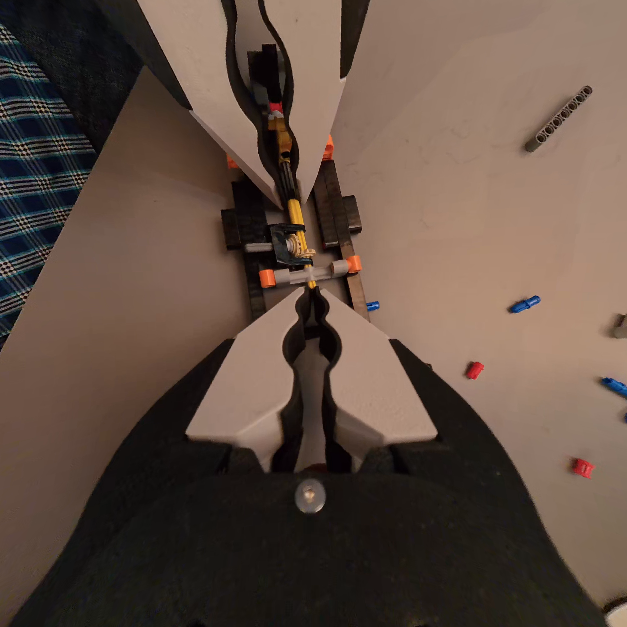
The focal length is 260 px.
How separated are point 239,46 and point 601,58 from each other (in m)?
0.248

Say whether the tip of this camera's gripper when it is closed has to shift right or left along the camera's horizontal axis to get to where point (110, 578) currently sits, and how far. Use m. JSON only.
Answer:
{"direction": "left", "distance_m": 0.031}

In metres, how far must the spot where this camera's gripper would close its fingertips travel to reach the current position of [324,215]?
0.044

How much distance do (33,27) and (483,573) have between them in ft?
1.043

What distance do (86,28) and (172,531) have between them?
0.284 metres

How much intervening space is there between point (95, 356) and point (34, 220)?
10.8 centimetres

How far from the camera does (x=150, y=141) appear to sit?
161mm

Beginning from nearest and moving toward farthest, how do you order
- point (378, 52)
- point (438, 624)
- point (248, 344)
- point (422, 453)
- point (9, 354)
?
point (438, 624)
point (422, 453)
point (248, 344)
point (9, 354)
point (378, 52)

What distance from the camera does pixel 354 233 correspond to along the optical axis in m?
0.162

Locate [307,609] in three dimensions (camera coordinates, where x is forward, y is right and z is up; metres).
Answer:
(0.037, -0.001, -0.042)

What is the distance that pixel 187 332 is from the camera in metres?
0.151

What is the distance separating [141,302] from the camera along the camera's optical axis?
0.496 feet

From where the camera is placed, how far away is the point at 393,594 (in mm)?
39

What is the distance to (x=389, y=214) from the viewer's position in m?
0.164

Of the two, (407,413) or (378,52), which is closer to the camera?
(407,413)

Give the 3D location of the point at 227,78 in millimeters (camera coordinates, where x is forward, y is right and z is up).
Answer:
(97, -32, 87)

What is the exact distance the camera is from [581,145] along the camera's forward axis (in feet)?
0.575

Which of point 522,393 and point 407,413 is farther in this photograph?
point 522,393

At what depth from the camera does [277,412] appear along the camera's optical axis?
6.8cm

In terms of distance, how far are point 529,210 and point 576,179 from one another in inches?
1.58

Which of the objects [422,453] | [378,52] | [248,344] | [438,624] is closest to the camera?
[438,624]

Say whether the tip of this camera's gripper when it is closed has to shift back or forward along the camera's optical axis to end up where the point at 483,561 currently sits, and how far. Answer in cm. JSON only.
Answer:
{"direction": "back", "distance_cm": 11.1}

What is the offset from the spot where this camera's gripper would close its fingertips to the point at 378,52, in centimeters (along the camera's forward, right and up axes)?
(2.3, 4.3, 15.9)

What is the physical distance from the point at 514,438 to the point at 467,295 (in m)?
0.087

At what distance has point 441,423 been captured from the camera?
0.067 m

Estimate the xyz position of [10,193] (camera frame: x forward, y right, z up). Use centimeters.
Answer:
(16.1, -18.5, 7.4)

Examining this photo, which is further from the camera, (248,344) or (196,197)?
(196,197)
